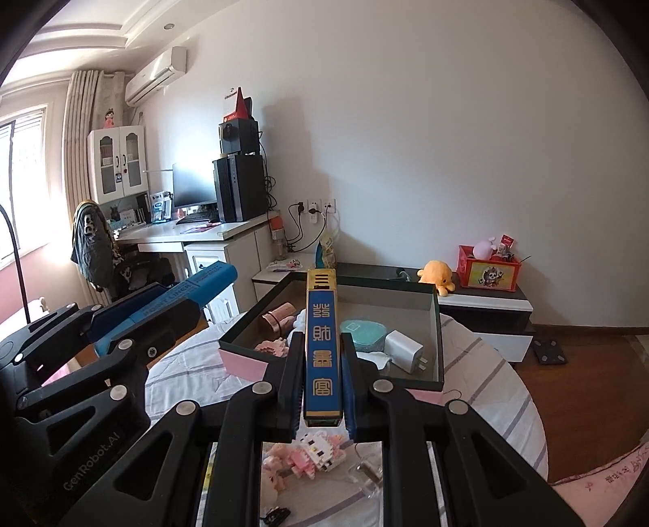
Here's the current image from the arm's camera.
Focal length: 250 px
<question>Distance of the teal round case located at column 363, row 335 from the lens in mm? Just the number.</question>
<answer>330</answer>
<question>What is the depth separation between the white charger located at column 404, row 351 and the copper-coloured cup located at column 276, row 318, the farther of the two in mm? Just the number.</question>
<answer>77</answer>
<question>Does the camera see the red crate located at column 489, row 274 from a shorter distance than the monitor located at column 195, row 195? Yes or no?</question>
<answer>yes</answer>
<question>Tell me the distance between the camera and pixel column 457, row 148. (in mm) Just the number.</question>
<answer>1052</answer>
